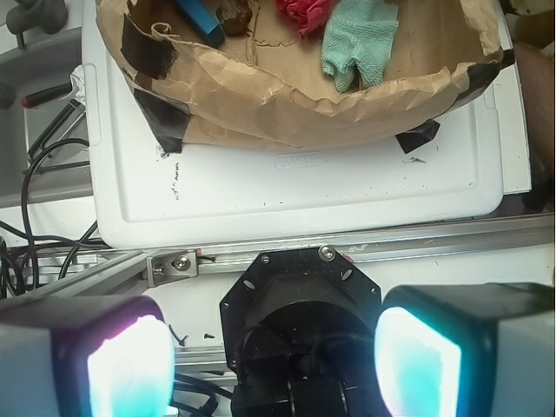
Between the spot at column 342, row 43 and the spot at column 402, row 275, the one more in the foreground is the spot at column 342, row 43.
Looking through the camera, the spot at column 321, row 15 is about 21.6 centimetres away.
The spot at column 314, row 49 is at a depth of 23.5 centimetres.
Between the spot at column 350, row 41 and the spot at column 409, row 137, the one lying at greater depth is the spot at column 409, row 137.
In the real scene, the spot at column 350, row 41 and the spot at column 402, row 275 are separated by 20.4 centimetres, point to point.
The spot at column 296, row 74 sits 23.5 centimetres from the camera.
